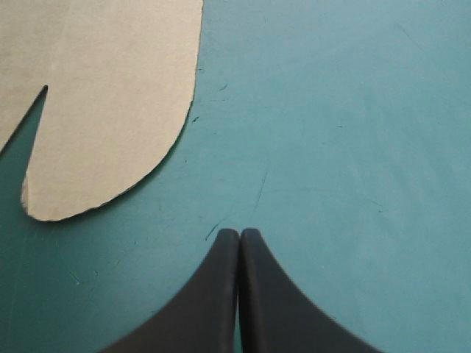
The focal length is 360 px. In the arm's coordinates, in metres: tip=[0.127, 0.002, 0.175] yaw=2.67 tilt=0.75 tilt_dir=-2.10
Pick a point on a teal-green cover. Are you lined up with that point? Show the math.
Teal-green cover: pixel (353, 132)
Where the gripper would land, going straight down: (225, 276)
Offset right in the picture ≈ 0.087 m
Offset up in the picture ≈ 0.100 m
Picture right, in the arm's axes = (cos(yaw), sin(yaw)) = (cos(2.67), sin(2.67)) = (-0.891, 0.454)
Picture up, in the arm's axes = (-sin(yaw), cos(yaw)) = (-0.454, -0.891)
Move = offset right × picture right + offset up × picture up = 0.087 × (-0.891, 0.454) + 0.100 × (-0.454, -0.891) = (-0.123, -0.050) m
Goal = tip + move = (0.127, 0.002) + (-0.123, -0.050) = (0.004, -0.048) m
Distance to move = √((-0.123)² + (-0.050)²) = 0.133 m
Lined up (within 0.02 m)? 0.133 ≥ 0.02, so no
